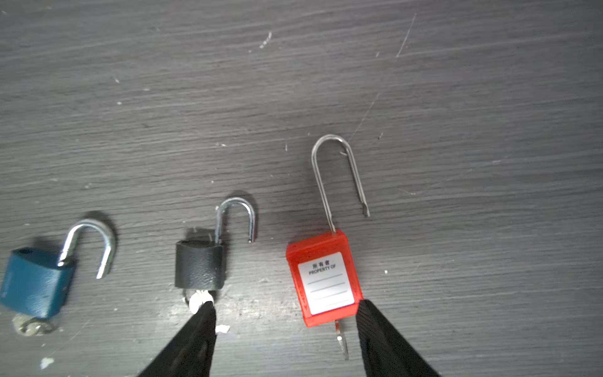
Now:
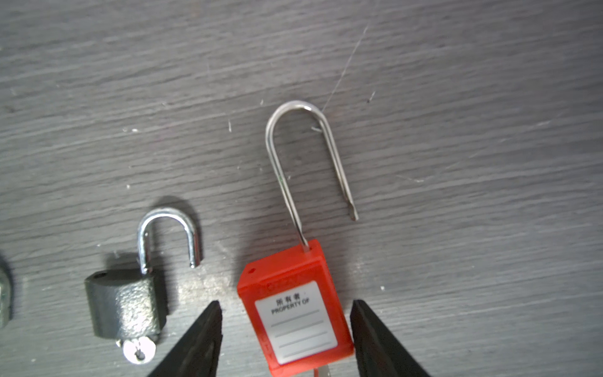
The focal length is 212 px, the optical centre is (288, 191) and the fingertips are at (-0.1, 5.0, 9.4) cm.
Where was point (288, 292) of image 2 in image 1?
[321, 258]
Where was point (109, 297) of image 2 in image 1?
[192, 257]
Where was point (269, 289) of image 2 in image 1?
[309, 255]
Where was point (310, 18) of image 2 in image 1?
[343, 86]
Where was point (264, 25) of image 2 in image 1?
[314, 88]
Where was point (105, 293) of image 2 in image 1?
[191, 252]
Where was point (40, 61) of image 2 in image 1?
[172, 98]
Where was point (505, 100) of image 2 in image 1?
[469, 144]
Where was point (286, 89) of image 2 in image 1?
[325, 126]
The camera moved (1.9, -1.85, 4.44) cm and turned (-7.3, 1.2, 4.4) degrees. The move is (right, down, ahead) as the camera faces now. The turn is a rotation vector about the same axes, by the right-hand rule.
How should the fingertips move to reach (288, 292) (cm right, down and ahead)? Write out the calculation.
In image 1: (321, 258)
Lens distortion: small
With the camera's turn undone = (321, 258) rotated by (7.3, -1.2, -4.4) degrees = (319, 227)
Shift in y = 227 - 292 = -65 px
Pixels from centre = 227 - 191 = 36 px
Depth = (focal length * move down - pixels from centre * move ahead) / shift = (212 * (-1.85) - 36 * 4.44) / (-65) = (-392.2 - 159.84) / (-65) = -552.04 / (-65) = 8.5 cm
Right of the camera: about 0.0 cm
Down from the camera: about 3.8 cm
From the fingertips = (right, down, depth) - fingertips = (0.0, 3.8, 8.5) - (-0.1, 5.0, 9.4) = (0.1, -1.2, -0.9) cm
Would closing now pinch that exact spot? maybe
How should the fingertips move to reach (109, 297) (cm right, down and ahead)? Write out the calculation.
In image 1: (192, 257)
Lens distortion: small
With the camera's turn undone = (192, 257) rotated by (7.3, -1.2, -4.4) degrees = (194, 236)
Shift in x = 194 - 109 = 85 px
Pixels from centre = 194 - 288 = -94 px
Depth = (focal length * move right - pixels from centre * move ahead) / shift = (212 * 1.9 - (-94) * 4.44) / 85 = (402.8 - (-417.36)) / 85 = 820.16 / 85 = 9.6 cm
Right of the camera: about -8.2 cm
Down from the camera: about 4.6 cm
From the fingertips = (right, down, depth) - fingertips = (-8.2, 4.6, 9.6) - (-0.1, 5.0, 9.4) = (-8.1, -0.4, 0.2) cm
Would closing now pinch that exact spot? no
